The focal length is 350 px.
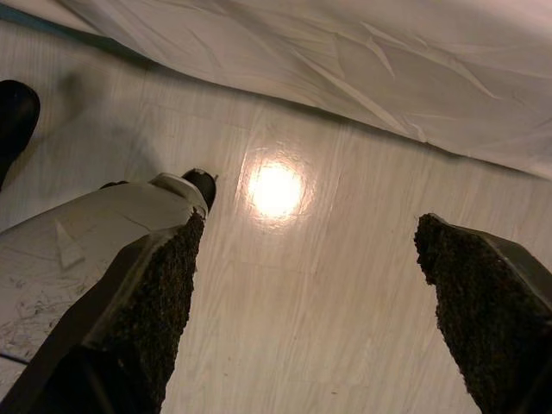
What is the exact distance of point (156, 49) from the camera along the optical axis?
1.103 ft

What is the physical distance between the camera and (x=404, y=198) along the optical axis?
27.88 inches

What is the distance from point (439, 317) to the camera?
9.5cm

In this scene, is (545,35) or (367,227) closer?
(545,35)

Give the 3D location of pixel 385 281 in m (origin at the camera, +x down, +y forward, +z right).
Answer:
(0.165, 0.730, 0.232)

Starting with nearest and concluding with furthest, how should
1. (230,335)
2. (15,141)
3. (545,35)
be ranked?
(545,35) < (15,141) < (230,335)

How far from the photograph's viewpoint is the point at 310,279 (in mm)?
699

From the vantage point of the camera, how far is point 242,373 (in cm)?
70.6

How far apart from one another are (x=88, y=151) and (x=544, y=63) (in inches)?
24.16

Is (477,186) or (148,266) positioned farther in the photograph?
(477,186)

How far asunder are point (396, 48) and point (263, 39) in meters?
0.11

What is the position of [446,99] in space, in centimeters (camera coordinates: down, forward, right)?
(-10.0, 32.8, 16.3)

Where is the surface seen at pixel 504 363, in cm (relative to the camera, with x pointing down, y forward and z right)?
(3.1, 6.7, 4.5)

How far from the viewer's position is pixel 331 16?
0.776 ft

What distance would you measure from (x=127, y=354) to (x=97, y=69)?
24.45 inches

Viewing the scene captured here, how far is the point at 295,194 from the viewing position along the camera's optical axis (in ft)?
2.17

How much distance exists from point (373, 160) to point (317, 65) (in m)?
0.40

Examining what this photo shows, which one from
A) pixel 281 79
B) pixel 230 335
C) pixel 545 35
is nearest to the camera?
pixel 545 35

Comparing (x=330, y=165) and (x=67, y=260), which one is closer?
(x=67, y=260)

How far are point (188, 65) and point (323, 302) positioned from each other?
0.53m

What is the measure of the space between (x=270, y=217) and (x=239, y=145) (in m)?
0.15

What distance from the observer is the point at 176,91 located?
1.936 feet

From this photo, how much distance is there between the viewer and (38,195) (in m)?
0.58
